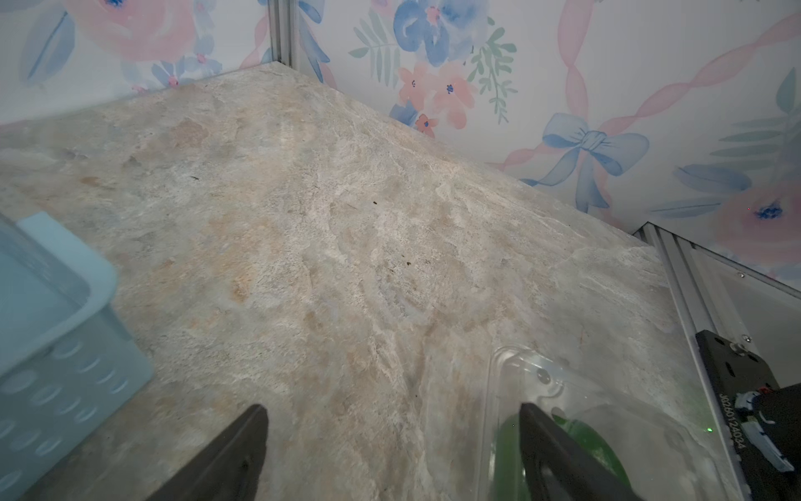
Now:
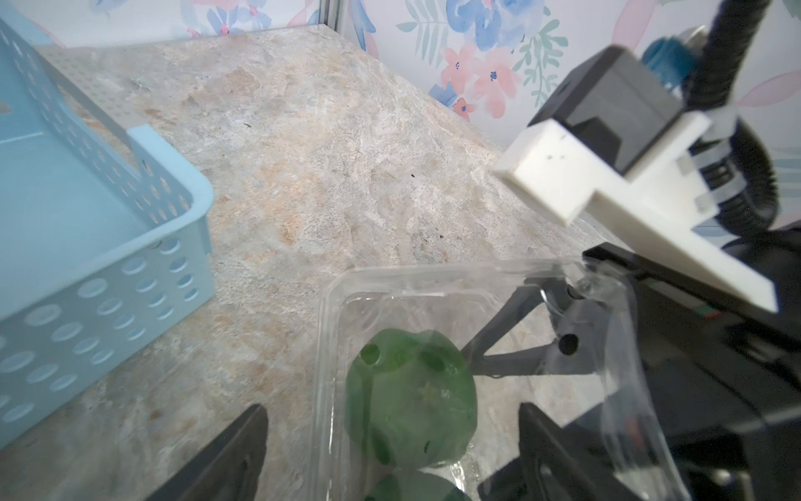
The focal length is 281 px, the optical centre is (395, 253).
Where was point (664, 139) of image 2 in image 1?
moved
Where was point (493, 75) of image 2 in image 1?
[450, 88]
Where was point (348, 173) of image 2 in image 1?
[306, 211]
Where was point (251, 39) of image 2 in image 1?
[199, 87]
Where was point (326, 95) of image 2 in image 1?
[280, 133]
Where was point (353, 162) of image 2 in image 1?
[310, 198]
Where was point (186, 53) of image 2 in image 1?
[128, 113]
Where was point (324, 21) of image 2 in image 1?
[278, 58]
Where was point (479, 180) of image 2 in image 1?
[445, 195]
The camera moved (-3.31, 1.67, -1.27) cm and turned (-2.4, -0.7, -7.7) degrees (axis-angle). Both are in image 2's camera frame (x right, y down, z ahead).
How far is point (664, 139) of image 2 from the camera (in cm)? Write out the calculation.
In image 1: it moved, so can't triangulate
Depth by eye ≈ 7.9 cm
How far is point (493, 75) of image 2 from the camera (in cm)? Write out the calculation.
In image 1: (450, 88)
Lens distortion: small, but non-square pixels can throw off triangulation
Depth by eye ≈ 49.5 cm
